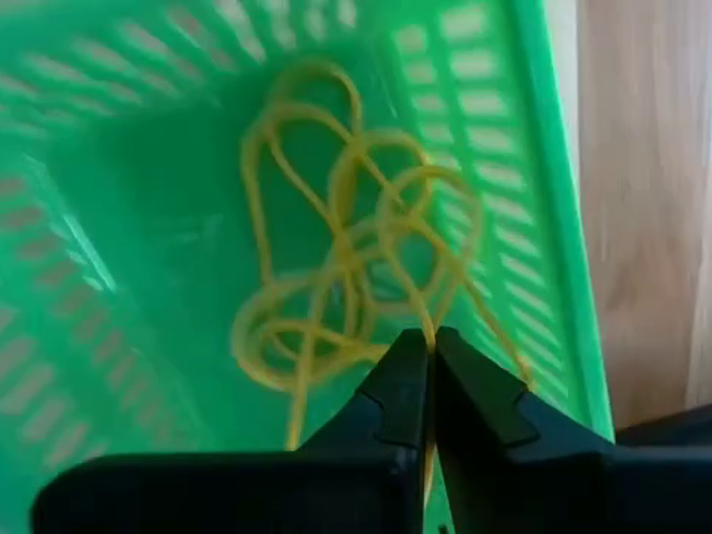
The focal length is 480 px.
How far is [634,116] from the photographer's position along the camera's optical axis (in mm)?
133

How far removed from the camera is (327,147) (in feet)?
0.400

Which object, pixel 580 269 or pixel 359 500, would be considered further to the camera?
pixel 580 269

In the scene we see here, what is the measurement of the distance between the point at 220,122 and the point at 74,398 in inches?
2.78

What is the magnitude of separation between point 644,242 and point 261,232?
119 millimetres

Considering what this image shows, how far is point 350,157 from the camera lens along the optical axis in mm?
122

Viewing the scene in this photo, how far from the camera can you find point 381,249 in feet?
0.423

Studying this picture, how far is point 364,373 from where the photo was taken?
0.146 m

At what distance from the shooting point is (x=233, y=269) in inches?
5.18

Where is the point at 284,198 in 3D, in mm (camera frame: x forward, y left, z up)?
(125, 18, 18)

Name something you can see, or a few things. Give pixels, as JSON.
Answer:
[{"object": "yellow rubber band", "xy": [422, 309]}]

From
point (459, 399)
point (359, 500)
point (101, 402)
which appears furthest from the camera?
point (101, 402)

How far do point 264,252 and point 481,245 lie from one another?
56 mm

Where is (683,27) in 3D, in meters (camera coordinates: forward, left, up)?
(0.126, -0.090, 0.066)

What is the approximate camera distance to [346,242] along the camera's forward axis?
0.129 m

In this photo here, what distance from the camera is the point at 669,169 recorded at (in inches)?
5.55

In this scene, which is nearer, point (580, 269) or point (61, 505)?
point (61, 505)

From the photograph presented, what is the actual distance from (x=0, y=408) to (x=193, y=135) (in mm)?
68
